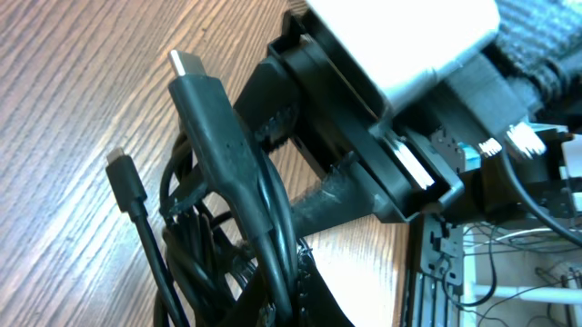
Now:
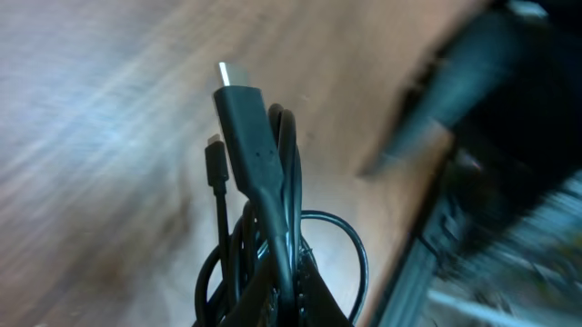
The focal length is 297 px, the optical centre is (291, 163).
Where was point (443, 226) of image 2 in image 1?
[439, 250]
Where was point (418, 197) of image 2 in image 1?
[406, 226]
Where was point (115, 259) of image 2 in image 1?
out of view
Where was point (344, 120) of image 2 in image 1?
[297, 182]
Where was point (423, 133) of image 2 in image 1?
moved
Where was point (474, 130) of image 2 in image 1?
moved
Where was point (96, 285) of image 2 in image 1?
out of view
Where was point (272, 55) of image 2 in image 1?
hidden
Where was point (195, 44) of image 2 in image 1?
hidden
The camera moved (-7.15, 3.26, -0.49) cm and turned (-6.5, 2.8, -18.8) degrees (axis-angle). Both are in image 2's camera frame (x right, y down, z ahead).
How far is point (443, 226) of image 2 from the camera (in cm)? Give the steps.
Match in image 1: (439, 250)
Lens distortion: small
Without the rotation = (439, 250) rotated by (6.5, -2.8, 18.8) degrees = (389, 252)
Parallax in x = 389 - 443 = -54 px
Pixels from centre = 389 - 291 = 98 px
Depth = (focal length · move right - pixels from centre · move ahead) / parallax = (297 · (-7.15) - 98 · (-0.49)) / (-54) = (-2123.55 - (-48.02)) / (-54) = -2075.53 / (-54) = 38.4 cm
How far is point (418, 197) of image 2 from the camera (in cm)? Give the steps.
Match in image 1: (406, 226)
Lens distortion: small
Without the rotation = (406, 226) rotated by (6.5, -2.8, 18.8) degrees = (368, 221)
Parallax in x = 368 - 418 = -50 px
Pixels from centre = 368 - 291 = 77 px
Depth = (focal length · move right - pixels from centre · move ahead) / parallax = (297 · (-7.15) - 77 · (-0.49)) / (-50) = (-2123.55 - (-37.73)) / (-50) = -2085.82 / (-50) = 41.7 cm
